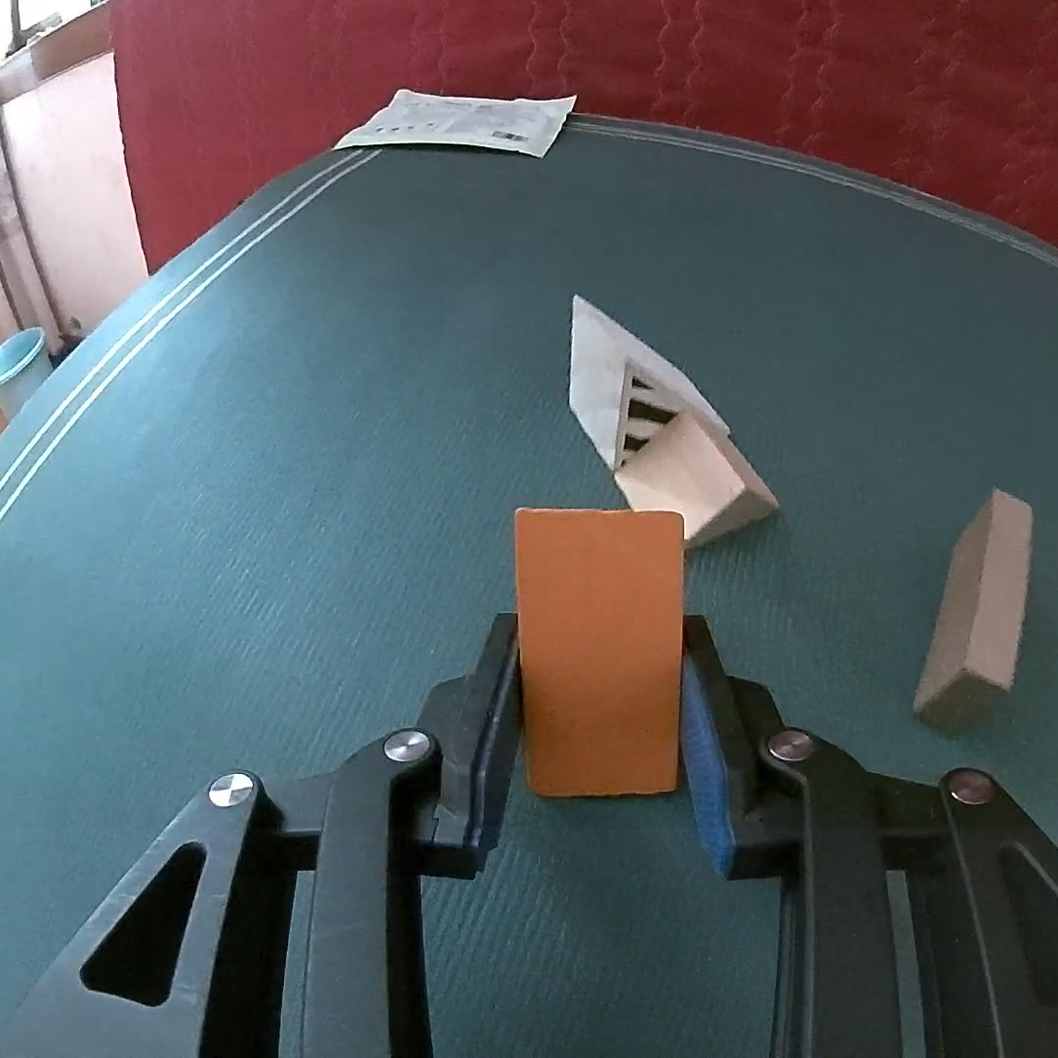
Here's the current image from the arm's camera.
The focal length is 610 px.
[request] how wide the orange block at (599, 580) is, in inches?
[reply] 1.2 in.
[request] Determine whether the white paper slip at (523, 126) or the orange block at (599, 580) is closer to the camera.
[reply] The orange block.
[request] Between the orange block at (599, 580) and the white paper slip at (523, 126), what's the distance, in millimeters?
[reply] 345 mm.
